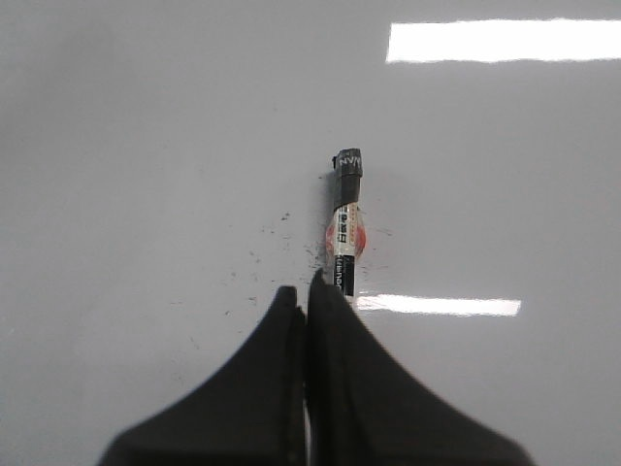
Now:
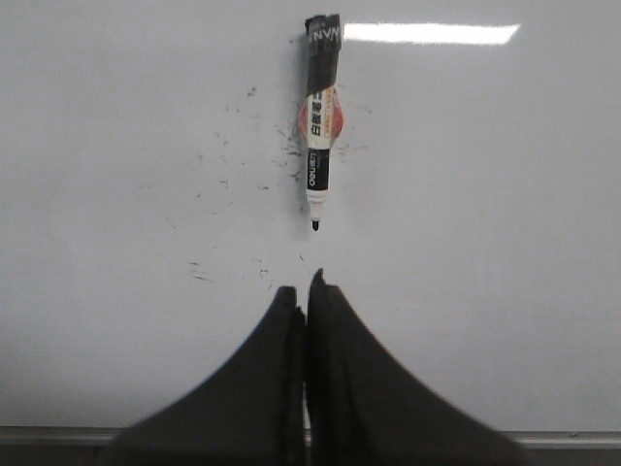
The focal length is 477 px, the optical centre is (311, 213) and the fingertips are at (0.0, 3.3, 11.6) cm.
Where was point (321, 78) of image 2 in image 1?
[346, 193]
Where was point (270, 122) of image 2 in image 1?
[300, 243]
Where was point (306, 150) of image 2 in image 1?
[332, 262]
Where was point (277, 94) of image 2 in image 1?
[308, 219]
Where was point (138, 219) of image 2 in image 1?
[163, 337]
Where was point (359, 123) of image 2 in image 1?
[381, 245]
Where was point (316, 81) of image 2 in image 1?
[342, 196]
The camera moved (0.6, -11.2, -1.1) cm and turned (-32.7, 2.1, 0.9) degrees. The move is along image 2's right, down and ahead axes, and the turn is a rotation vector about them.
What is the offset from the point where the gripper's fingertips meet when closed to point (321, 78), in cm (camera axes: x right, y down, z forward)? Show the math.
Same point in image 1: (346, 193)
Lens distortion: small
Without the rotation = (346, 193) rotated by (32.7, -2.1, -0.9) degrees = (331, -122)
Parallax in y = -122 − 78 = -200 px
Pixels from centre = -122 − 213 = -335 px
Depth = (focal length × move down − pixels from centre × move ahead) ÷ parallax = (477 × (-11.2) − (-335) × (-1.1)) ÷ (-200) = (-5342.4 − 368.5) ÷ (-200) = -5710.9 ÷ (-200) = 28.6 cm
Right of the camera = (x − centre x) × depth ÷ focal length = (321 − 311) × 28.6 ÷ 477 = 0.6 cm
Down from the camera = (y − centre y) × depth ÷ focal length = (78 − 213) × 28.6 ÷ 477 = -8.1 cm
From the fingertips = (right, down, depth) − fingertips = (0.6, -8.1, 28.6) − (0.0, 3.3, 11.6) = (0.6, -11.4, 17.0) cm
Is that point where the fingertips would close? no
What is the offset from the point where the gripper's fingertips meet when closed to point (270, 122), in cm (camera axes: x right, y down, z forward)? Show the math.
Same point in image 1: (300, 243)
Lens distortion: small
Without the rotation = (300, 243) rotated by (32.7, -2.1, -0.9) degrees = (277, -52)
Parallax in y = -52 − 122 = -174 px
Pixels from centre = -52 − 213 = -265 px
Depth = (focal length × move down − pixels from centre × move ahead) ÷ parallax = (477 × (-11.2) − (-265) × (-1.1)) ÷ (-174) = (-5342.4 − 291.5) ÷ (-174) = -5633.9 ÷ (-174) = 32.4 cm
Right of the camera = (x − centre x) × depth ÷ focal length = (270 − 311) × 32.4 ÷ 477 = -2.8 cm
Down from the camera = (y − centre y) × depth ÷ focal length = (122 − 213) × 32.4 ÷ 477 = -6.2 cm
From the fingertips = (right, down, depth) − fingertips = (-2.8, -6.2, 32.4) − (0.0, 3.3, 11.6) = (-2.8, -9.5, 20.8) cm
Is that point where the fingertips would close? no
